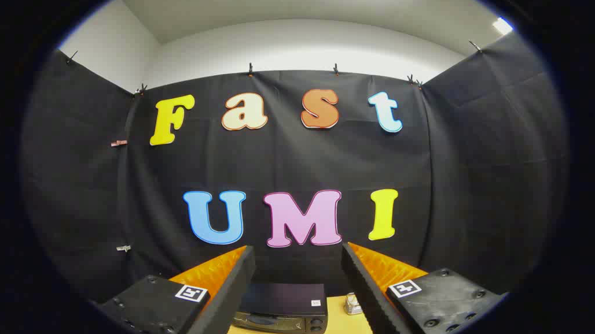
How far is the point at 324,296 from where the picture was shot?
506 mm

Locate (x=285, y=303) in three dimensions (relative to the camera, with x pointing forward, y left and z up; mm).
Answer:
(467, 39, -519)

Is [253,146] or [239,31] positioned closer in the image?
[253,146]

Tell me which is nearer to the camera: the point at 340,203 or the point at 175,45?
the point at 340,203

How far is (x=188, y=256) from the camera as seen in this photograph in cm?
76.4

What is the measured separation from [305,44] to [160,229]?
165.7cm

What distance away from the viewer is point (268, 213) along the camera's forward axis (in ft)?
2.754

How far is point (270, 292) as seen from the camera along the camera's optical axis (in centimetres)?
53.5

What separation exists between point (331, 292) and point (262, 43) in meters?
1.885

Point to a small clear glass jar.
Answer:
[352, 303]

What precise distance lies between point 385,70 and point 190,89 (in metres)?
1.338

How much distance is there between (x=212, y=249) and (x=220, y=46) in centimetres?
156.2

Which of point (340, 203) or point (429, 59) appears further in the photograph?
point (429, 59)

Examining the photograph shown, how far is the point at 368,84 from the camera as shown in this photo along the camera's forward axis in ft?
3.374

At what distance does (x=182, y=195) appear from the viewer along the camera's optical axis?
2.691ft

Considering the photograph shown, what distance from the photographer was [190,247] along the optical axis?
777 mm

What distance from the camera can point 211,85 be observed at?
94.7 cm

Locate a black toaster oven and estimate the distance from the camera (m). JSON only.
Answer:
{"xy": [283, 308], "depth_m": 0.437}

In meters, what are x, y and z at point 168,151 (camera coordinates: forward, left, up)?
(0.851, 0.693, 0.098)
